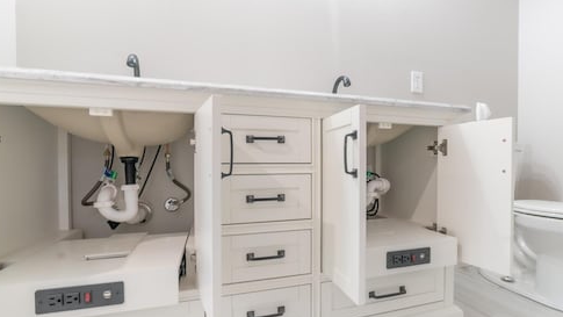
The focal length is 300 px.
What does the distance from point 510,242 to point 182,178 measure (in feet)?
3.94

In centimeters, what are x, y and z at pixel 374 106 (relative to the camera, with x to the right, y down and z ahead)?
(31, -17, 100)

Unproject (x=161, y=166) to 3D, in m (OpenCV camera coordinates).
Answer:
(-0.49, 0.04, 1.30)

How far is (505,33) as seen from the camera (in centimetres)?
184

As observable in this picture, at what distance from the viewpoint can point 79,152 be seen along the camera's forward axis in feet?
4.05

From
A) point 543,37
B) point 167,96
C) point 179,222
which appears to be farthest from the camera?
point 543,37

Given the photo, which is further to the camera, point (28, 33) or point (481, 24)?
point (481, 24)

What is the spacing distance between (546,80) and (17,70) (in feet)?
7.88

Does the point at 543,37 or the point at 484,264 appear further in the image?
the point at 543,37

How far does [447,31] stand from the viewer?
5.56 ft

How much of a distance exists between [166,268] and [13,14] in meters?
1.10

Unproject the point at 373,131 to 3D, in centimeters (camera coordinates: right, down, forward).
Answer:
(37, -10, 118)

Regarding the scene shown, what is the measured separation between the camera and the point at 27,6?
1190 mm

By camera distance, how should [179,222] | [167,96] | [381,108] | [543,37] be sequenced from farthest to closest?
[543,37], [179,222], [381,108], [167,96]

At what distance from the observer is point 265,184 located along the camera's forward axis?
2.95 ft

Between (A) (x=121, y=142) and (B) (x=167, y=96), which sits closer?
(B) (x=167, y=96)

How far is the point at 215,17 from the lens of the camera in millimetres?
1358

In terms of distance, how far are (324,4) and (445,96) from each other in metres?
0.85

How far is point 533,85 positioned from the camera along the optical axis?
1.79 metres

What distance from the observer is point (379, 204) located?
155 centimetres

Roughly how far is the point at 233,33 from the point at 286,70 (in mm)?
277

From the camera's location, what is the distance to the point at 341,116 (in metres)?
0.82

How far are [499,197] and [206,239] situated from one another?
0.87m
